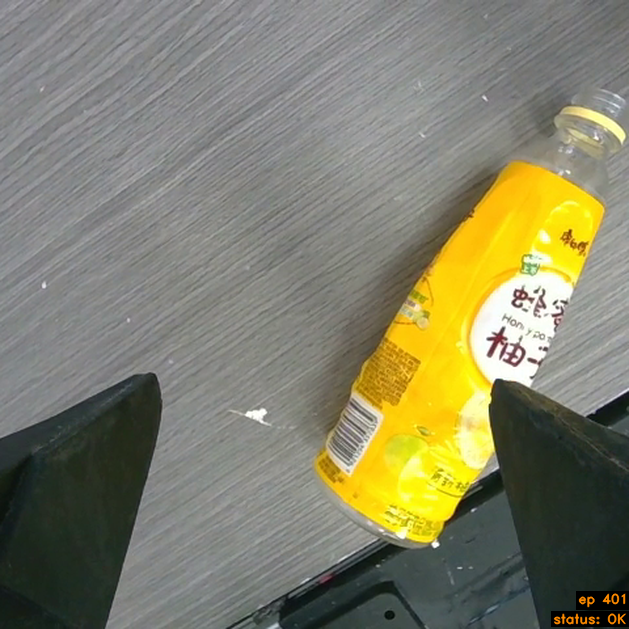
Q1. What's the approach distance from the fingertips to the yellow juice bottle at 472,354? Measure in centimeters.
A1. 6.0 cm ahead.

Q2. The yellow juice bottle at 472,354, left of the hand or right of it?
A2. For the yellow juice bottle at 472,354, it's right.

